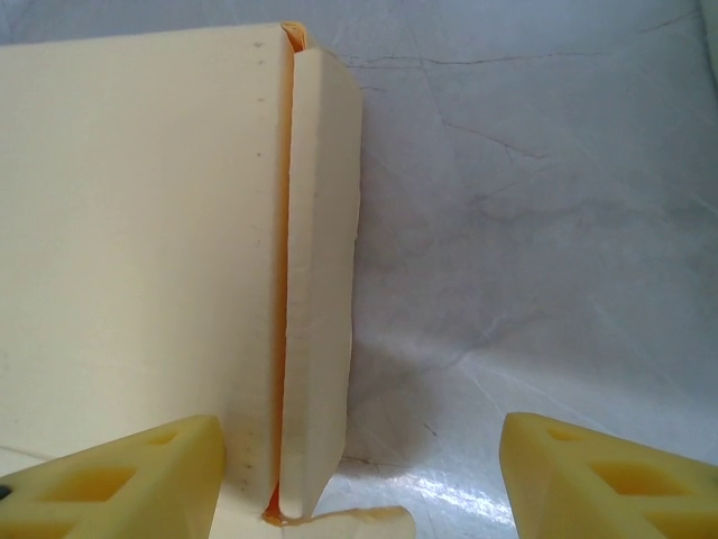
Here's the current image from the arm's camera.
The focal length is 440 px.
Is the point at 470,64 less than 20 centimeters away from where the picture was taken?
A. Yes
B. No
A

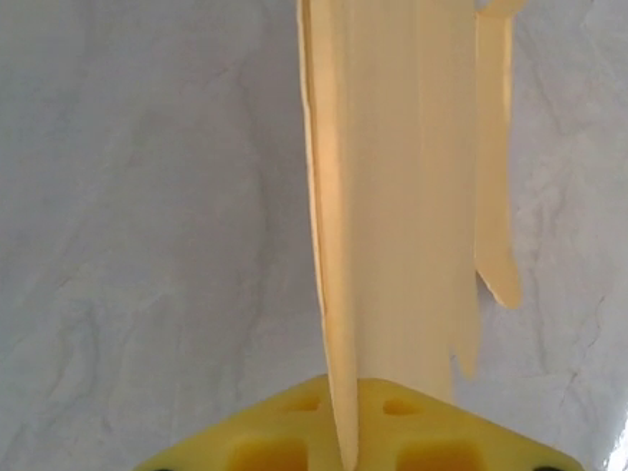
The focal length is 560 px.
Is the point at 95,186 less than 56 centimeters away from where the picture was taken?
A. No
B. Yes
B

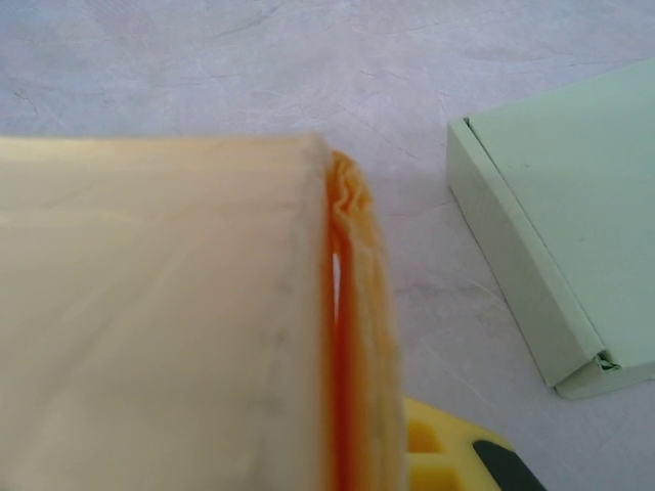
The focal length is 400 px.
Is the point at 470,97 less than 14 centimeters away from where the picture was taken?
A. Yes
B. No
B

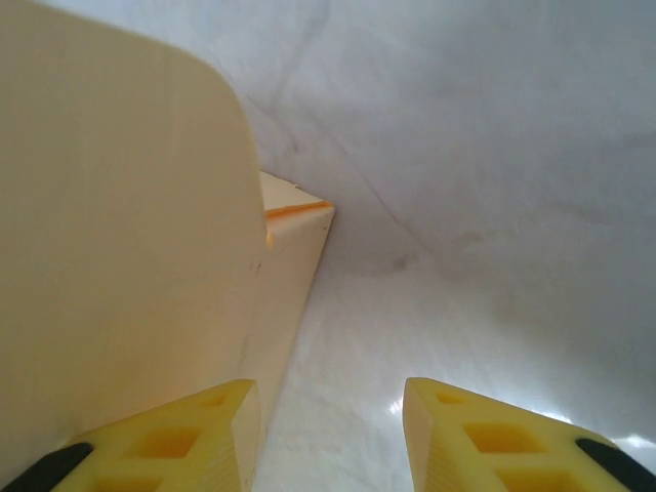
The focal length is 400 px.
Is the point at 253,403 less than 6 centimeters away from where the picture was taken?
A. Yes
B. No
B

